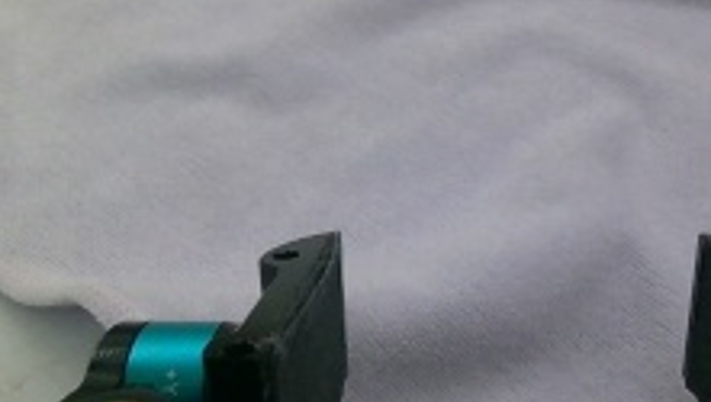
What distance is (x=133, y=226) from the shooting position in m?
0.182

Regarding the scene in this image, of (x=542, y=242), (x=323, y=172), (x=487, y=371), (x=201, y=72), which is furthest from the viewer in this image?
(x=201, y=72)

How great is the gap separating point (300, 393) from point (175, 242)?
106 mm

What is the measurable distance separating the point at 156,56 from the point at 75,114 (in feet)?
0.100

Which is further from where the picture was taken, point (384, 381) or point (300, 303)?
point (384, 381)

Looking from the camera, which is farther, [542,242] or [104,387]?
[542,242]

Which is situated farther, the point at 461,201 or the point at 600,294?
the point at 461,201

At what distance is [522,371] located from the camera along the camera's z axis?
14.7 cm

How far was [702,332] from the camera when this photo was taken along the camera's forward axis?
0.313ft

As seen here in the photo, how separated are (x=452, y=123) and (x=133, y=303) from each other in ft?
0.315

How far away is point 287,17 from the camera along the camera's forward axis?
234mm

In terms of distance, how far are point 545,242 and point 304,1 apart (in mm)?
121

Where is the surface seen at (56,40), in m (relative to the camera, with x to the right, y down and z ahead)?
(-0.091, -0.049, 0.233)

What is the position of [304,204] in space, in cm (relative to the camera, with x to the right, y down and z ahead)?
(-1.2, 0.1, 18.3)

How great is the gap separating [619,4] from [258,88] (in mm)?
123

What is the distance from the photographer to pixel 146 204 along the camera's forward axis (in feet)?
0.611

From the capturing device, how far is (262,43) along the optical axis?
226 mm

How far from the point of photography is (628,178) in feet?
0.594

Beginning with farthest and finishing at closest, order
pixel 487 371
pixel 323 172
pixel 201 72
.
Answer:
pixel 201 72
pixel 323 172
pixel 487 371

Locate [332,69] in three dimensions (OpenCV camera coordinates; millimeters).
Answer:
(-6, -39, 216)

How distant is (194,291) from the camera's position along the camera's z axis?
6.61 inches

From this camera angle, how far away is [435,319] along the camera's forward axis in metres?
0.157

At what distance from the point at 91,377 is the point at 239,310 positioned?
0.082 m
